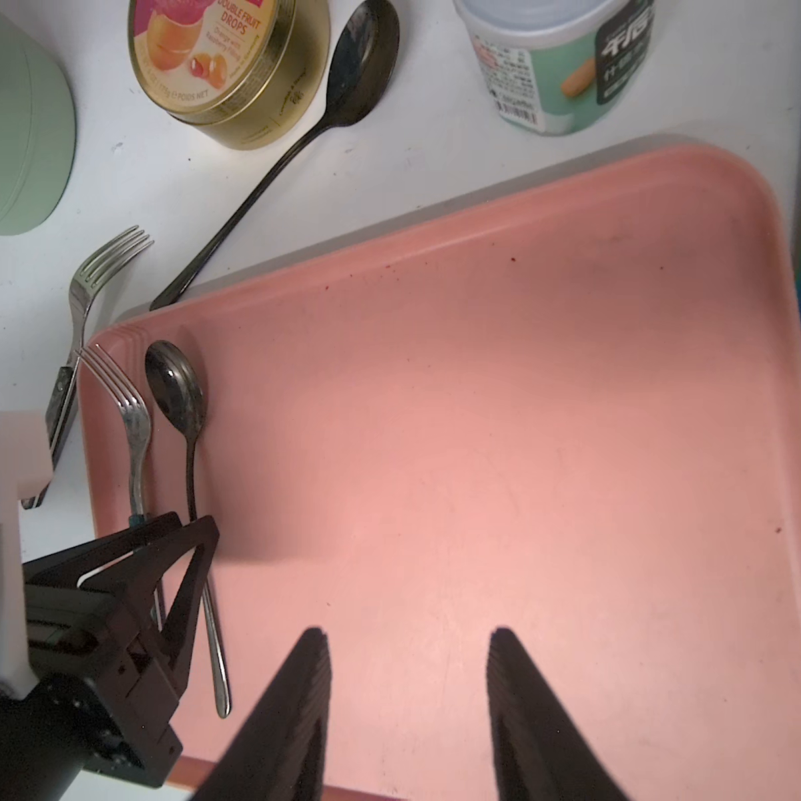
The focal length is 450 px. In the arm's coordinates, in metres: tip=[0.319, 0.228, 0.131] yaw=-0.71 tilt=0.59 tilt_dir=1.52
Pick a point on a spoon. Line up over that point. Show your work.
Spoon: at (366, 51)
Going straight down, the gripper lands at: (507, 514)
Gap right in the image ≈ -0.062 m
Gap up in the image ≈ 0.197 m
Image right, in the arm's axes = (cos(yaw), sin(yaw)) = (cos(-0.71), sin(-0.71)) = (0.758, -0.652)
Image up, in the arm's axes = (-sin(yaw), cos(yaw)) = (0.652, 0.758)
Move = gap right * image right + gap up * image up = -0.062 * (0.758, -0.652) + 0.197 * (0.652, 0.758) = (0.081, 0.190) m
Target = tip + move = (0.319, 0.228) + (0.081, 0.190) = (0.400, 0.418) m
Length of the move = sqrt(0.081^2 + 0.190^2) = 0.207 m
Already lined up (within 0.02 m)? 0.207 >= 0.02, so no
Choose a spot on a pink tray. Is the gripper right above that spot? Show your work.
Pink tray: at (512, 429)
Going straight down, the gripper lands at: (507, 514)
Gap right in the image ≈ 0.002 m
Gap up in the image ≈ 0.036 m
Image right, in the arm's axes = (cos(yaw), sin(yaw)) = (cos(-0.71), sin(-0.71)) = (0.758, -0.652)
Image up, in the arm's axes = (-sin(yaw), cos(yaw)) = (0.652, 0.758)
Move = gap right * image right + gap up * image up = 0.002 * (0.758, -0.652) + 0.036 * (0.652, 0.758) = (0.025, 0.026) m
Target = tip + move = (0.319, 0.228) + (0.025, 0.026) = (0.344, 0.254) m
Length of the move = sqrt(0.025^2 + 0.026^2) = 0.036 m
Lined up (within 0.02 m)? 0.036 >= 0.02, so no
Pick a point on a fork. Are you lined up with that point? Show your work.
Fork: at (103, 265)
Going straight down, the gripper lands at: (507, 514)
Gap right in the image ≈ -0.248 m
Gap up in the image ≈ 0.124 m
Image right, in the arm's axes = (cos(yaw), sin(yaw)) = (cos(-0.71), sin(-0.71)) = (0.758, -0.652)
Image up, in the arm's axes = (-sin(yaw), cos(yaw)) = (0.652, 0.758)
Move = gap right * image right + gap up * image up = -0.248 * (0.758, -0.652) + 0.124 * (0.652, 0.758) = (-0.107, 0.256) m
Target = tip + move = (0.319, 0.228) + (-0.107, 0.256) = (0.212, 0.484) m
Length of the move = sqrt((-0.107)^2 + 0.256^2) = 0.277 m
Lined up (within 0.02 m)? 0.277 >= 0.02, so no
